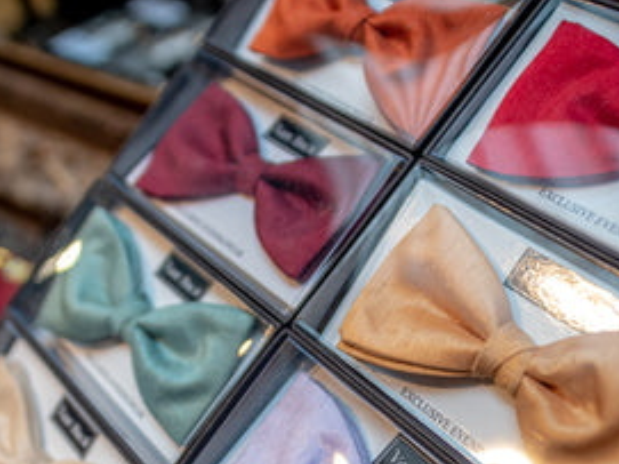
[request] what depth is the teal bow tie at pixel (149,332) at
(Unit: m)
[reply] Roughly 0.406m from the viewpoint.
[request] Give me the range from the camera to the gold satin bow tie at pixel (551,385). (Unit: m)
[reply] 0.304m from the camera.
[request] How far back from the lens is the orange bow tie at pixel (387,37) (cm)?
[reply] About 38.7cm.
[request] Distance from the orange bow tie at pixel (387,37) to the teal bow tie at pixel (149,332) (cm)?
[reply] Roughly 15.4cm in a straight line.
